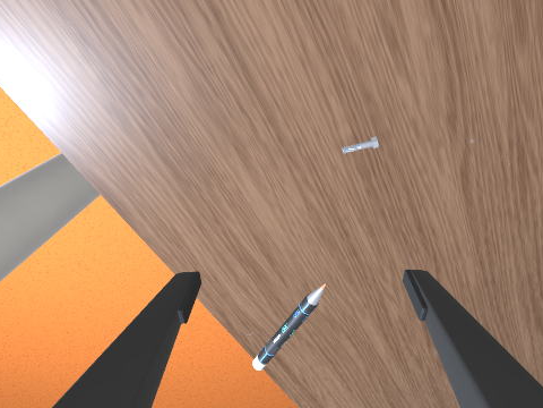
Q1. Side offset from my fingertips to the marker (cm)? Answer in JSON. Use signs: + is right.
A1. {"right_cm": -0.9}

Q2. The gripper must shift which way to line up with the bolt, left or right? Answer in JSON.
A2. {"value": "right"}

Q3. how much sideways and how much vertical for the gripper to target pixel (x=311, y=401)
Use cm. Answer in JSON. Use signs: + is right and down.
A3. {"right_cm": 1.2, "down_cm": 27.3}

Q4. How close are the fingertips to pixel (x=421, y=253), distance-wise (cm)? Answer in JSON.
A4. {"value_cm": 15.1}

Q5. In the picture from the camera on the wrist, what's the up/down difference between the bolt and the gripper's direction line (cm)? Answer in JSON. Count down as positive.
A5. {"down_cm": -1.5}

